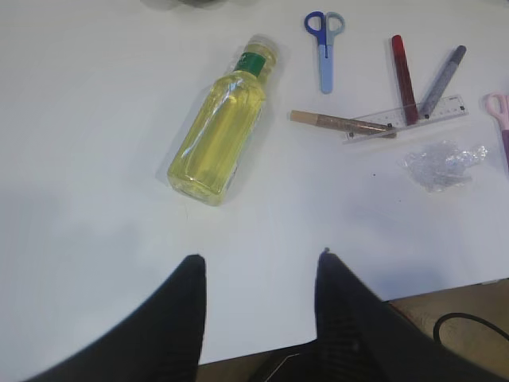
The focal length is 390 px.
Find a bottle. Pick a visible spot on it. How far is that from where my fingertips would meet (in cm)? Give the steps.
Where the fingertips would meet: at (262, 281), depth ≈ 12.0 cm
Bottle: at (202, 169), depth ≈ 38.4 cm
Forward = object depth - fingertip depth = 38.4 - 12.0 = 26.4 cm
Right of the fingertips ≈ -5.4 cm
Down from the fingertips ≈ -4.1 cm
Straight-line distance = sqrt(forward^2 + right^2 + down^2) = sqrt(26.4^2 + (-5.4)^2 + (-4.1)^2) = 27.3 cm
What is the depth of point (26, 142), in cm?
43.9
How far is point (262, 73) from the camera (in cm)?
44.3
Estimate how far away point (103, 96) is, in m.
0.47
